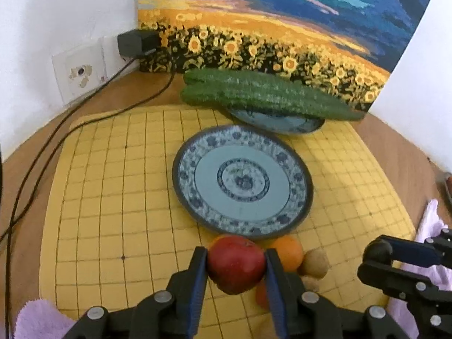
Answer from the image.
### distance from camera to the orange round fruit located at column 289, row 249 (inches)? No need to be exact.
7 in

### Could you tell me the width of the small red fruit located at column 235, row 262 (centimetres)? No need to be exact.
3 cm

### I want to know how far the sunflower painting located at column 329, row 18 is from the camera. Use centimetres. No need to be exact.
26 cm

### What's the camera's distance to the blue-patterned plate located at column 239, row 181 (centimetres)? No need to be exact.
24 cm

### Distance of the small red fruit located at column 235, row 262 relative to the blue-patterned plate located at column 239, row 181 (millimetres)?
143 mm

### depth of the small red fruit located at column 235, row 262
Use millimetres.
101 mm

